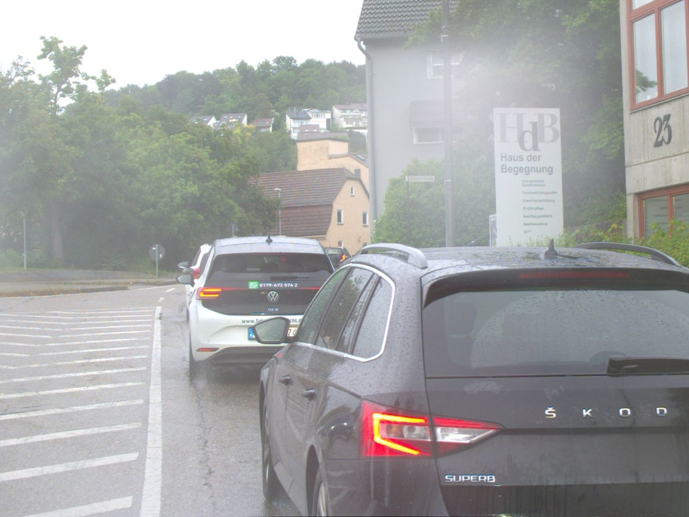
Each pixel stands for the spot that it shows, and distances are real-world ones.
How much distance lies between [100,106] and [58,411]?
173ft

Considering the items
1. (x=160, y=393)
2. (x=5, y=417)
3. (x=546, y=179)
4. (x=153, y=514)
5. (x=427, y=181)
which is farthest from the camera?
(x=427, y=181)

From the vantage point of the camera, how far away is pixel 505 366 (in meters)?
4.41

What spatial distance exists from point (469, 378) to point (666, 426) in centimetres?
62

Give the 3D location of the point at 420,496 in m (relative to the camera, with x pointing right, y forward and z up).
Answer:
(0.23, 4.53, -0.73)

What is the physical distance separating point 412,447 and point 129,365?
13.5 m

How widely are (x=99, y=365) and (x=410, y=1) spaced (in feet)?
103

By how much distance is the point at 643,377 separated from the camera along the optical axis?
4.55 metres

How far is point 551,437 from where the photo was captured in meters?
4.45

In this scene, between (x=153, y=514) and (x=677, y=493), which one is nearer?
(x=677, y=493)

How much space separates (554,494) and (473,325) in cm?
57

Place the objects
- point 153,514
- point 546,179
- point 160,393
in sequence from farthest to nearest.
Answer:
point 546,179 > point 160,393 > point 153,514

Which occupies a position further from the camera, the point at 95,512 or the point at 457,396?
the point at 95,512

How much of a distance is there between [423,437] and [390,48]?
1655 inches

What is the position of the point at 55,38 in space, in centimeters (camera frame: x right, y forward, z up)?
(-1310, 6709, 989)

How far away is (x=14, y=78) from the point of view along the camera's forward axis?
57.0 m

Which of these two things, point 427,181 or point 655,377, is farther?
point 427,181

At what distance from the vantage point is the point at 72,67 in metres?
65.9

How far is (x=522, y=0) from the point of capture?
32795 millimetres

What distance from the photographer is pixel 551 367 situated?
14.6 feet

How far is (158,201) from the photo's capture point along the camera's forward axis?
235 ft

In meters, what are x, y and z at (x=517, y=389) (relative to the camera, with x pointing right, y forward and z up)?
(0.52, 4.41, -0.39)

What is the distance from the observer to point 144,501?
8651 millimetres
